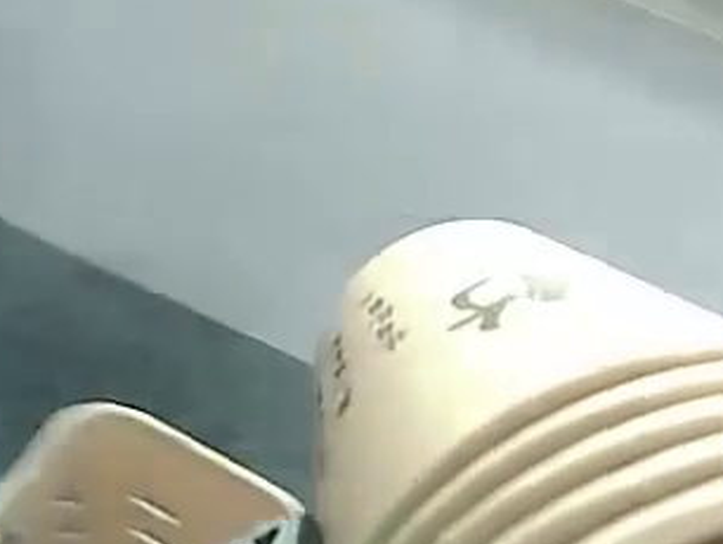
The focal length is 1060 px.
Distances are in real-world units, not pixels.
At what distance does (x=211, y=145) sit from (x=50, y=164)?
0.095m

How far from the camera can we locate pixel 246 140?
463 mm

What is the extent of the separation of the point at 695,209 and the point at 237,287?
222mm

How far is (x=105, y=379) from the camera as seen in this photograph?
49.1cm

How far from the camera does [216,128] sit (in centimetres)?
46.6

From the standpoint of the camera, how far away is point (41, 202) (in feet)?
1.764

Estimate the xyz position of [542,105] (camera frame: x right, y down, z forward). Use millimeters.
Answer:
(67, -62, 395)

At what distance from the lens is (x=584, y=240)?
1.395 feet

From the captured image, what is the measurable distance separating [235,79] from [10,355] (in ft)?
0.542

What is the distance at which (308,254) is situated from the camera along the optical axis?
19.15 inches

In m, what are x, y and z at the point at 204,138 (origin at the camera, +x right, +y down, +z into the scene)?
(-0.068, -0.058, 0.471)

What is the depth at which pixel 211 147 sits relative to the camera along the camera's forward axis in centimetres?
47.3

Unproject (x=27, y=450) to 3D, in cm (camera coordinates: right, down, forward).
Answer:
(-14.1, 7.6, 45.6)

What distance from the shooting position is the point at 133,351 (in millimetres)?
507

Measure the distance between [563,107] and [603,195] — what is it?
0.129ft

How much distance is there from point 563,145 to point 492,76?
3.7cm

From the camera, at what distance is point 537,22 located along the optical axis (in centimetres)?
37.6

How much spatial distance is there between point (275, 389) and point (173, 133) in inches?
4.98
